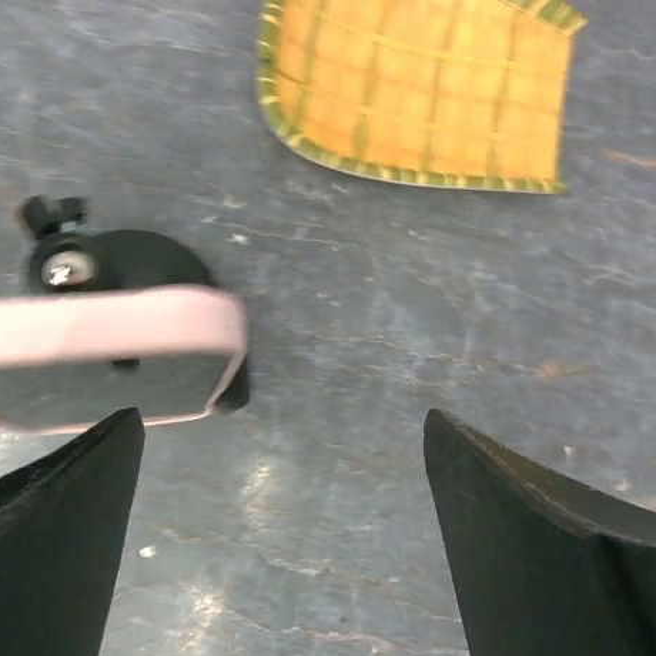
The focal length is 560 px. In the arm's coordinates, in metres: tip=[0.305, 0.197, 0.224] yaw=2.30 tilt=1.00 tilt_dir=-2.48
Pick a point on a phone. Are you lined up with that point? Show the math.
Phone: at (46, 364)
Where the gripper would land if lowered vertically: (249, 418)
Gap right in the image ≈ -0.048 m
Gap up in the image ≈ 0.011 m
Image right, in the arm's axes = (cos(yaw), sin(yaw)) = (cos(2.30), sin(2.30)) = (-0.666, 0.746)
Image up, in the arm's axes = (-sin(yaw), cos(yaw)) = (-0.746, -0.666)
Move = gap right · image right + gap up · image up = -0.048 · (-0.666, 0.746) + 0.011 · (-0.746, -0.666) = (0.024, -0.043) m
New position = tip + move = (0.305, 0.197) + (0.024, -0.043) = (0.329, 0.154) m
Length of the move = √(0.024² + (-0.043)²) = 0.049 m
Lined up (within 0.02 m)? 0.049 ≥ 0.02, so no
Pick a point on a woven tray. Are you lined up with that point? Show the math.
Woven tray: at (439, 93)
Where the gripper would land if lowered vertically: (249, 418)
Gap right in the image ≈ 0.129 m
Gap up in the image ≈ 0.219 m
Image right, in the arm's axes = (cos(yaw), sin(yaw)) = (cos(2.30), sin(2.30)) = (-0.666, 0.746)
Image up, in the arm's axes = (-sin(yaw), cos(yaw)) = (-0.746, -0.666)
Move = gap right · image right + gap up · image up = 0.129 · (-0.666, 0.746) + 0.219 · (-0.746, -0.666) = (-0.249, -0.050) m
New position = tip + move = (0.305, 0.197) + (-0.249, -0.050) = (0.056, 0.147) m
Length of the move = √((-0.249)² + (-0.050)²) = 0.254 m
Lined up (within 0.02 m)? 0.254 ≥ 0.02, so no
